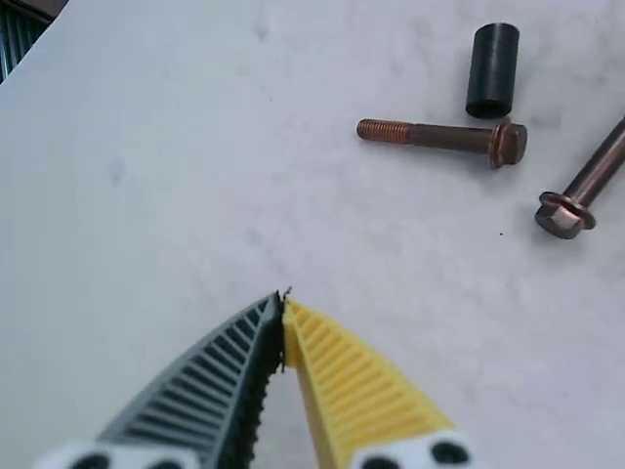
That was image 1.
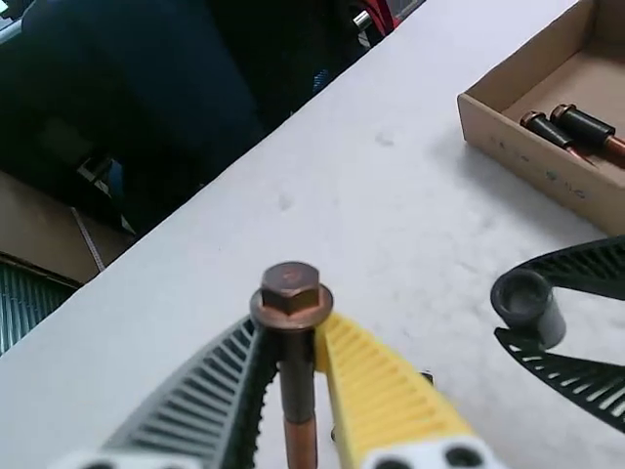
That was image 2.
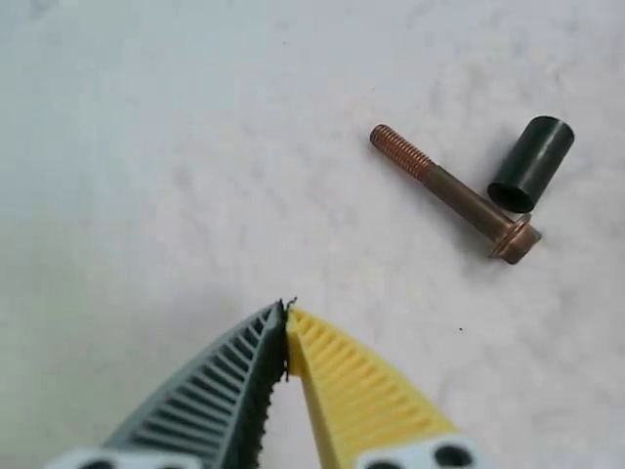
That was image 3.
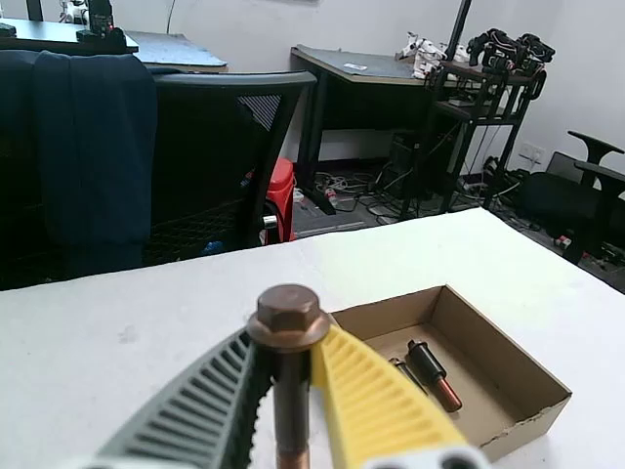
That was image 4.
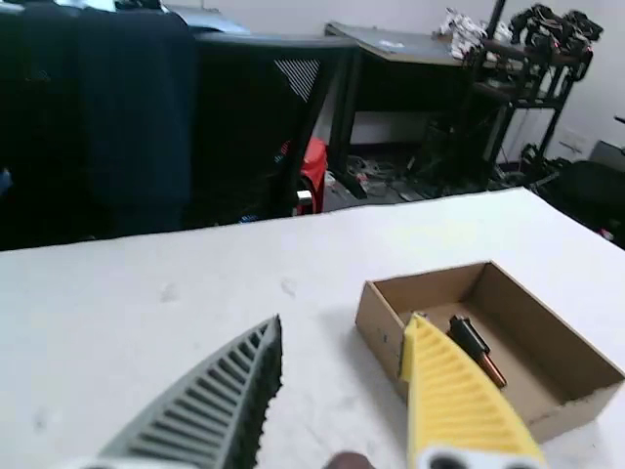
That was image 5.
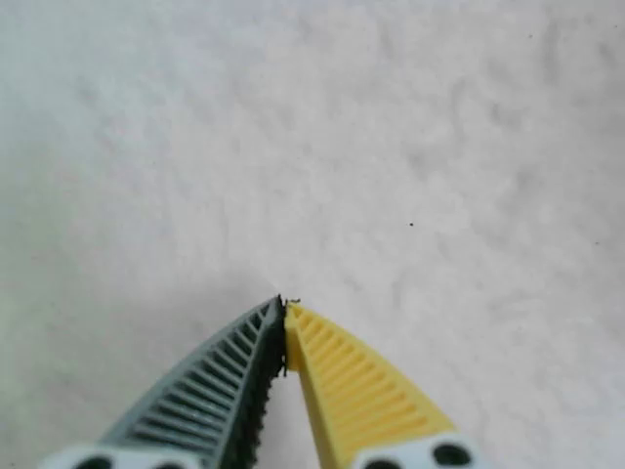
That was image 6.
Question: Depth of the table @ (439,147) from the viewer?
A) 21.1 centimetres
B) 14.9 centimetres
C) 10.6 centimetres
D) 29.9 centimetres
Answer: B

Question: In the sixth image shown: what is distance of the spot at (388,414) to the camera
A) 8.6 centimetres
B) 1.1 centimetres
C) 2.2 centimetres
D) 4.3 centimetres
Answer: A

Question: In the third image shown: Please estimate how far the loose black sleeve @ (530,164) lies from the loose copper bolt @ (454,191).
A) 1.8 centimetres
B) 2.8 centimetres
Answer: B

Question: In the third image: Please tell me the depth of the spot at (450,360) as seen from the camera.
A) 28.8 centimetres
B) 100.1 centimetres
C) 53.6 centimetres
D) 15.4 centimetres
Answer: D

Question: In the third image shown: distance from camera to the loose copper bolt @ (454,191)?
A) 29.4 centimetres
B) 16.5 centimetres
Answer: B

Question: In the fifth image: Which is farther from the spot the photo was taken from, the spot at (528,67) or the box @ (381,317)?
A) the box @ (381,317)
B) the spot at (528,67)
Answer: B

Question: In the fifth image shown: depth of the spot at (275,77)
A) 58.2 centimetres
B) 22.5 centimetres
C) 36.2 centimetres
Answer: A

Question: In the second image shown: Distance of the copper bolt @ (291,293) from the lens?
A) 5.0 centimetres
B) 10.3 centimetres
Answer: B

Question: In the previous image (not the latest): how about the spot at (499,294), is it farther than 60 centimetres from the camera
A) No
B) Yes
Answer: A

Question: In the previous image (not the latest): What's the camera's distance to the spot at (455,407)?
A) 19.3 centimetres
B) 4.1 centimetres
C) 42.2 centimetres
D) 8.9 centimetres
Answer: D

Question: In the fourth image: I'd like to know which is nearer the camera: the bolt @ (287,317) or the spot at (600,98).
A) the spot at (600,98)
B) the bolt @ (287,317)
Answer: B

